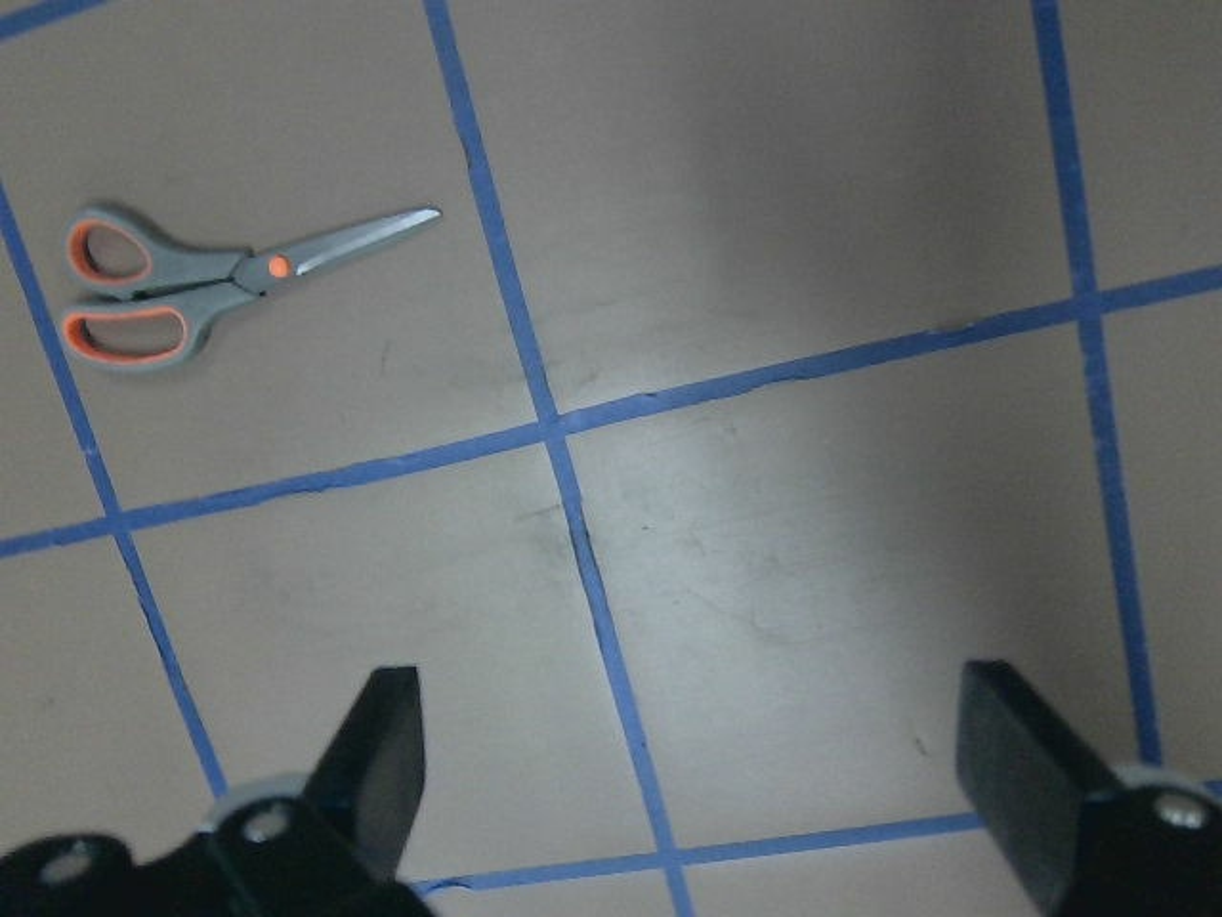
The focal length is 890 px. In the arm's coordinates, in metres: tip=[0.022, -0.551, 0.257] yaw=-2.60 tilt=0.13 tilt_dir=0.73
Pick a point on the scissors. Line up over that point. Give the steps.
Scissors: pixel (167, 285)
Spot straight below the gripper: (735, 413)
Offset right in the picture ≈ -0.262 m
Offset up in the picture ≈ 0.062 m
Picture right, in the arm's axes = (cos(yaw), sin(yaw)) = (cos(-2.60), sin(-2.60)) = (-0.857, -0.516)
Picture up, in the arm's axes = (-sin(yaw), cos(yaw)) = (0.516, -0.857)
Move = offset right × picture right + offset up × picture up = -0.262 × (-0.857, -0.516) + 0.062 × (0.516, -0.857) = (0.257, 0.082) m
Target = tip + move = (0.022, -0.551) + (0.257, 0.082) = (0.279, -0.469) m
Length of the move = √(0.257² + 0.082²) = 0.270 m
Lined up before moving (within 0.02 m)? 0.270 ≥ 0.02, so no
